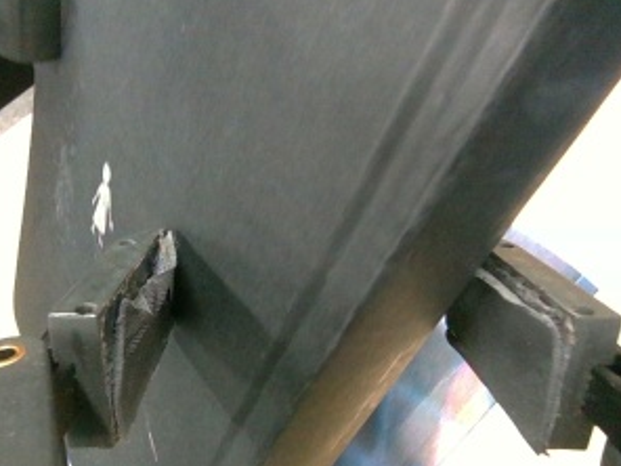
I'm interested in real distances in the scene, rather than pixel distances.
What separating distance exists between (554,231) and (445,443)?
0.12 meters

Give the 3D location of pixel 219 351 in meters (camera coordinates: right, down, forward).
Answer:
(-0.017, 0.021, 0.081)

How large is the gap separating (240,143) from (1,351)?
0.05 metres

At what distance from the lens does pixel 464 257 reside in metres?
0.06

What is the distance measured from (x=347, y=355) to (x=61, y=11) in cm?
13.2

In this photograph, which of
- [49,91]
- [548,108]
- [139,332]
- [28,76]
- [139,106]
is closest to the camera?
[548,108]

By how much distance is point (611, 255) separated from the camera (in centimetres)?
22.8

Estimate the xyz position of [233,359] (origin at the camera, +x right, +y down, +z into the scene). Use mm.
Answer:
(-13, 22, 78)

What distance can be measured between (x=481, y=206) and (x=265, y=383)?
4.2cm

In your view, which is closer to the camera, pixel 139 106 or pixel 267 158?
pixel 267 158

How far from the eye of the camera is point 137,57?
0.09 m

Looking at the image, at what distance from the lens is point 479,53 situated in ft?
0.16

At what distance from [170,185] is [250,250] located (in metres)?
0.03

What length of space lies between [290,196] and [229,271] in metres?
0.02

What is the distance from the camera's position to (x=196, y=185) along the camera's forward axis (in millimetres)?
82

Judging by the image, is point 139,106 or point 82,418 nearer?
point 82,418

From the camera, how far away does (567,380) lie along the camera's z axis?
6.8 centimetres

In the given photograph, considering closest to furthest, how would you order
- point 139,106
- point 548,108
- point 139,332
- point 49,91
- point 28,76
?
point 548,108 < point 139,332 < point 139,106 < point 49,91 < point 28,76

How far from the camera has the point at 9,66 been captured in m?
1.15

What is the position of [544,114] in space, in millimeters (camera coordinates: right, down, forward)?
(25, -13, 52)

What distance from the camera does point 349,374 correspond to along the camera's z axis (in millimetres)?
69

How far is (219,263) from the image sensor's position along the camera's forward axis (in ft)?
0.26

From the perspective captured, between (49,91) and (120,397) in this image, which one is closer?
(120,397)
